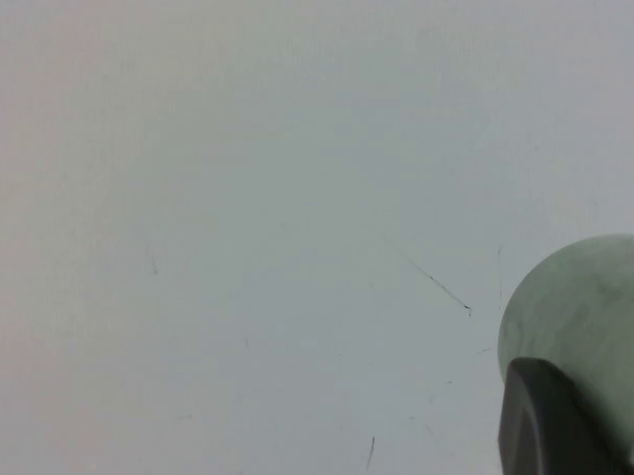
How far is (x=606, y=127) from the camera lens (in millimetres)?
546

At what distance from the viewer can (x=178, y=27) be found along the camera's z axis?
0.427m

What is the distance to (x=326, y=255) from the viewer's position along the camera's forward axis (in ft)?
1.732

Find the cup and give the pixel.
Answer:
(593,303)

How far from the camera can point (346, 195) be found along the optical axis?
498 millimetres

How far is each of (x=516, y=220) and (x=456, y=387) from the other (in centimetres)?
16.9

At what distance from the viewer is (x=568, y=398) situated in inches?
3.81

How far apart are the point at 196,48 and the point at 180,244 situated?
14.3 centimetres

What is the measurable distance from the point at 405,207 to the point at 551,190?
0.461 ft

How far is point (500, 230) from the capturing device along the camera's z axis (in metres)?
0.549

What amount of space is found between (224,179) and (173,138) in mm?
50

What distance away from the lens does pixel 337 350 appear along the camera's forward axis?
548 mm

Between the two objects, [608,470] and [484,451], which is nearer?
[608,470]

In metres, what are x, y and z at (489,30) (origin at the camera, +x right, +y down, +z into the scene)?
(0.133, -0.160, 0.492)

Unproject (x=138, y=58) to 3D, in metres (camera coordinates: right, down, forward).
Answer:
(-0.119, -0.120, 0.426)

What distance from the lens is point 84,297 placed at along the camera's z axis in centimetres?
45.5

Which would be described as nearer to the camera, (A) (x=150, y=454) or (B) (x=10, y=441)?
(B) (x=10, y=441)

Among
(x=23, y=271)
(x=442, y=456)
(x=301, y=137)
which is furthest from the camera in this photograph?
(x=442, y=456)
